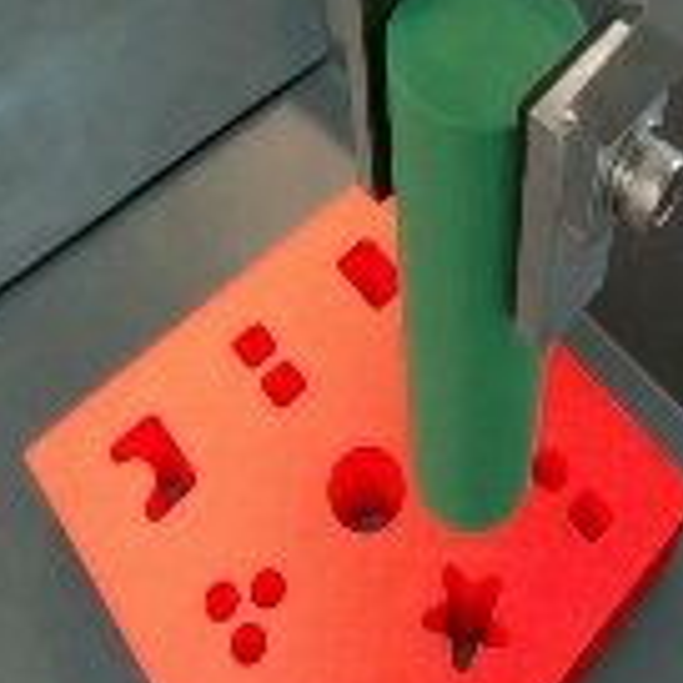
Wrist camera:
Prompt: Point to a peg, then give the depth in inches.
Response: 469,374, 5.8 in

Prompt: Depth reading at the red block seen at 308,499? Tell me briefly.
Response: The depth is 14.3 in.

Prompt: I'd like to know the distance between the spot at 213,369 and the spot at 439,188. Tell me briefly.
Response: It comes to 11.5 in.

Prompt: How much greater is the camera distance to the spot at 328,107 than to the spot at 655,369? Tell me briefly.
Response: Close to 4.9 in.

